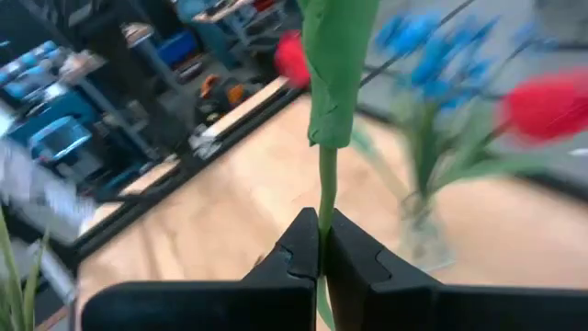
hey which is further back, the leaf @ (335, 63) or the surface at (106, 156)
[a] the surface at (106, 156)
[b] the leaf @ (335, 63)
[a] the surface at (106, 156)
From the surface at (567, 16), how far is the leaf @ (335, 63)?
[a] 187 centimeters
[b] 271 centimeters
[b] 271 centimeters
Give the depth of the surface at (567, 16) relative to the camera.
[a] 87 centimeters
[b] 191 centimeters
[b] 191 centimeters
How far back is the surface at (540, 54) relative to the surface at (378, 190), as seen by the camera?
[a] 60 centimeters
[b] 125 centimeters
[b] 125 centimeters
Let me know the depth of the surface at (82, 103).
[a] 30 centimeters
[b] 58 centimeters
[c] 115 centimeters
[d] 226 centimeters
[d] 226 centimeters
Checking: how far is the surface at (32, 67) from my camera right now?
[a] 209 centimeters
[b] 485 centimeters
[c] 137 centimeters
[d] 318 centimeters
[a] 209 centimeters
